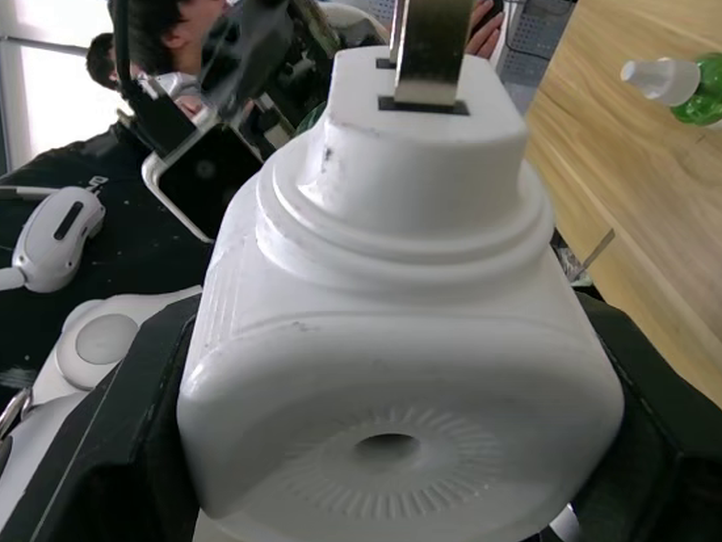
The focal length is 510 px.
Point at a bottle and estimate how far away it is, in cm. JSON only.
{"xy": [704, 91], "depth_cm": 33.5}
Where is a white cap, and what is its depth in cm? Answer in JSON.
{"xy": [666, 80], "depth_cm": 33.5}
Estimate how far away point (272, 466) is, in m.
0.069
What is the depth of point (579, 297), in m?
0.084
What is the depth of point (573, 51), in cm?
56.1
